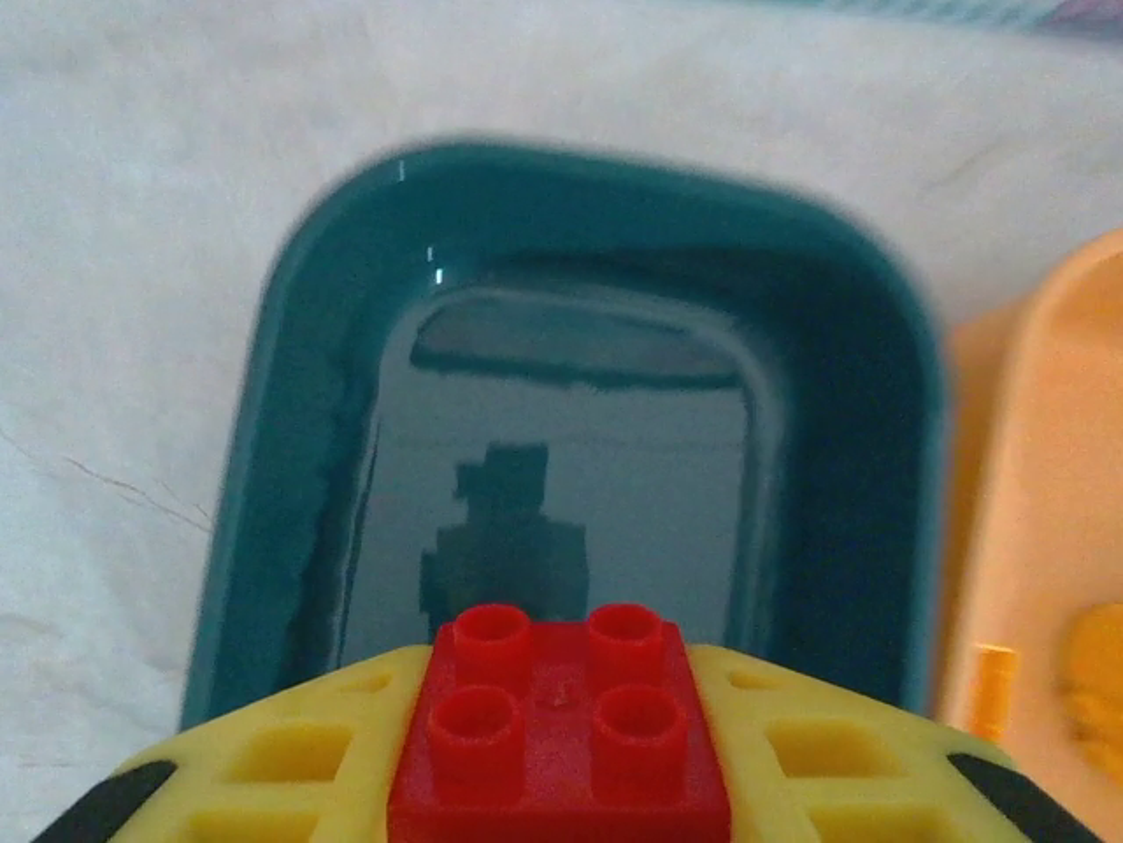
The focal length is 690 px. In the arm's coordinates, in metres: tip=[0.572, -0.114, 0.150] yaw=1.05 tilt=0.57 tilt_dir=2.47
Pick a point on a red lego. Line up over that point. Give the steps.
Red lego: at (558, 733)
Where the gripper would land: (557, 684)
Error right in the image ≈ -0.002 m
Error up in the image ≈ 0.002 m
Image right, in the arm's axes = (cos(yaw), sin(yaw)) = (cos(1.05), sin(1.05)) = (0.498, 0.867)
Image up, in the arm's axes = (-sin(yaw), cos(yaw)) = (-0.867, 0.498)
Move = error right * image right + error up * image up = -0.002 * (0.498, 0.867) + 0.002 * (-0.867, 0.498) = (-0.003, -0.001) m
Goal = tip + move = (0.572, -0.114) + (-0.003, -0.001) = (0.569, -0.115) m
Distance to move = sqrt((-0.003)^2 + (-0.001)^2) = 0.003 m
Already lined up (within 0.02 m)? 0.003 < 0.02, so yes
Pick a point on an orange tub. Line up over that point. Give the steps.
Orange tub: at (1036, 527)
Where the gripper would land: (557, 684)
Error right in the image ≈ 0.172 m
Error up in the image ≈ 0.014 m
Image right, in the arm's axes = (cos(yaw), sin(yaw)) = (cos(1.05), sin(1.05)) = (0.498, 0.867)
Image up, in the arm's axes = (-sin(yaw), cos(yaw)) = (-0.867, 0.498)
Move = error right * image right + error up * image up = 0.172 * (0.498, 0.867) + 0.014 * (-0.867, 0.498) = (0.074, 0.156) m
Goal = tip + move = (0.572, -0.114) + (0.074, 0.156) = (0.646, 0.042) m
Distance to move = sqrt(0.074^2 + 0.156^2) = 0.173 m
Already lined up (within 0.02 m)? 0.173 >= 0.02, so no
